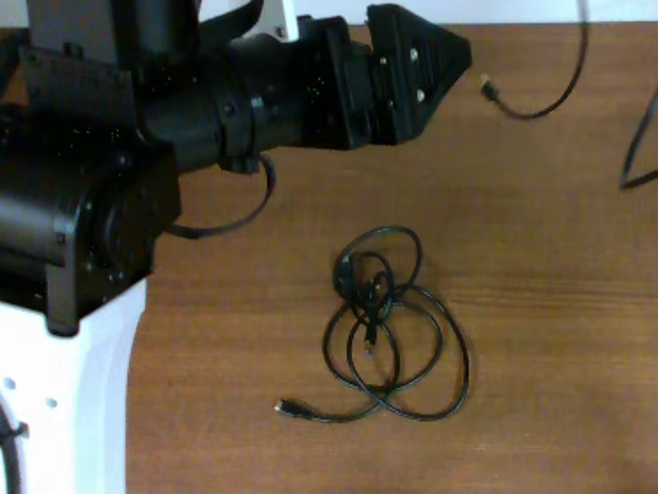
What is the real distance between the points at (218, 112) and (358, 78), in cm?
15.4
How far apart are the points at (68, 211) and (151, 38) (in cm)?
8.7
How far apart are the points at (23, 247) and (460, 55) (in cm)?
25.2
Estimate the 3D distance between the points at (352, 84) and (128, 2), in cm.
21.0
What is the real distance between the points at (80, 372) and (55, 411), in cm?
2.1
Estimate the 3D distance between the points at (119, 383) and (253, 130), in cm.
13.6
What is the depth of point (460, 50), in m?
0.45
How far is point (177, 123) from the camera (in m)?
0.37
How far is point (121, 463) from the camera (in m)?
0.39
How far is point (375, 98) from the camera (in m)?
0.41
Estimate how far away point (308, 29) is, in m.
0.40
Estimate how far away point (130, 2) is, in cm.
31.9
